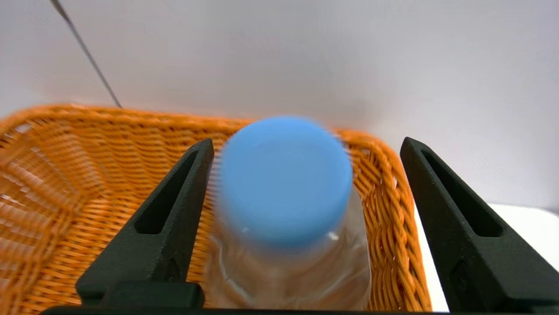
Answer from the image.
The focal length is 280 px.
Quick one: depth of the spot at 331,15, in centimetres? Looks like 14.6 centimetres.
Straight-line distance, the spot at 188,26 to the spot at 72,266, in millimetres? About 203 millimetres, straight-line.
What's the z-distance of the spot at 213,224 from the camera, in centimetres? Looks like 24.2 centimetres.
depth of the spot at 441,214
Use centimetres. The depth is 8.4 centimetres.
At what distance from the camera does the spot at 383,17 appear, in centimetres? Estimated at 14.4 centimetres.
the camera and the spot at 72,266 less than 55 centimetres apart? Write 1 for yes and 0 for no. 1
